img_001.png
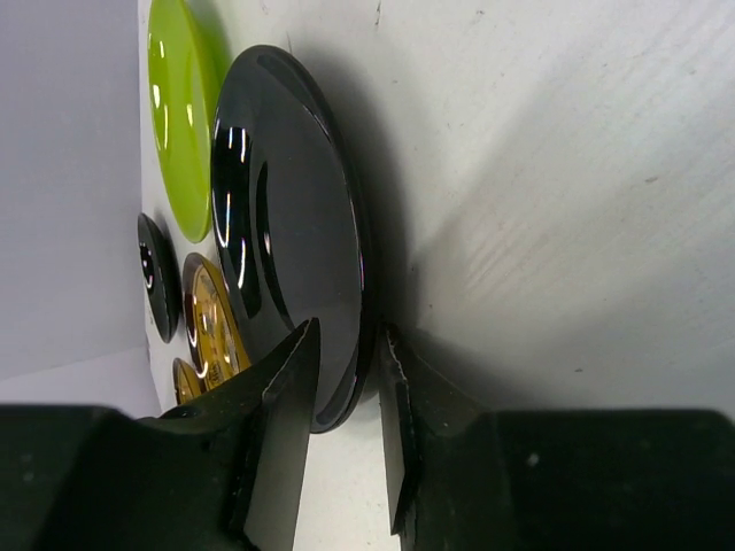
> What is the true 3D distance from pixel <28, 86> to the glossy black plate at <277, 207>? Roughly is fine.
The straight-line distance between pixel <28, 86> and the glossy black plate at <277, 207> is 454 millimetres.
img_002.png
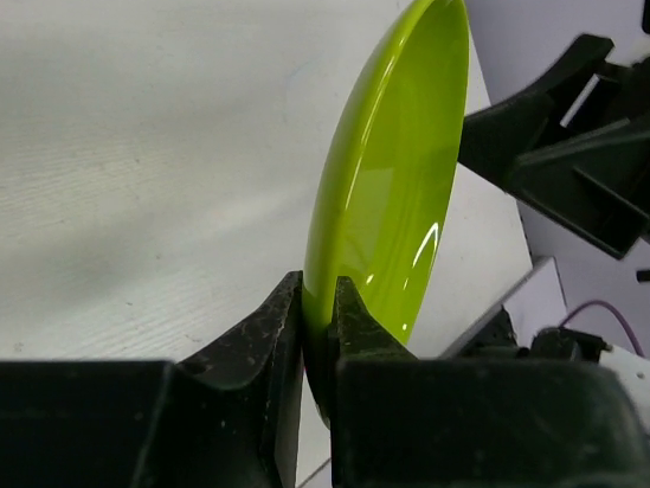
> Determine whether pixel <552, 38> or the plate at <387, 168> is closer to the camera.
Of pixel <552, 38> and the plate at <387, 168>, nearest the camera position is the plate at <387, 168>.
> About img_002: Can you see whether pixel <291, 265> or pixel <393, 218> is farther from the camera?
Between pixel <291, 265> and pixel <393, 218>, the more distant from the lens is pixel <291, 265>.
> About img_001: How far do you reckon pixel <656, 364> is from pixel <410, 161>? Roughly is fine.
Going straight from pixel <656, 364> to pixel <410, 161> covers 79 millimetres.
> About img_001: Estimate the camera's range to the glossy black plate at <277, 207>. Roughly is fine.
The distance between the lens and the glossy black plate at <277, 207> is 197 millimetres.
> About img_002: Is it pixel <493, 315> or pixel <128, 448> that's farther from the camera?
Between pixel <493, 315> and pixel <128, 448>, the greater distance from the camera belongs to pixel <493, 315>.
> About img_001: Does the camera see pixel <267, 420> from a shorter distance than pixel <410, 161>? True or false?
true
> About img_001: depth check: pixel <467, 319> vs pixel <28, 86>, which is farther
Of pixel <467, 319> and pixel <28, 86>, the one sitting further away is pixel <28, 86>.
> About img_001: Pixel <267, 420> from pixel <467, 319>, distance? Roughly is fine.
The segment joining pixel <267, 420> and pixel <467, 319> has a length of 63 millimetres.
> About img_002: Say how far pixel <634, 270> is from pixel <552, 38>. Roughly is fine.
The distance from pixel <634, 270> to pixel <552, 38> is 369 millimetres.
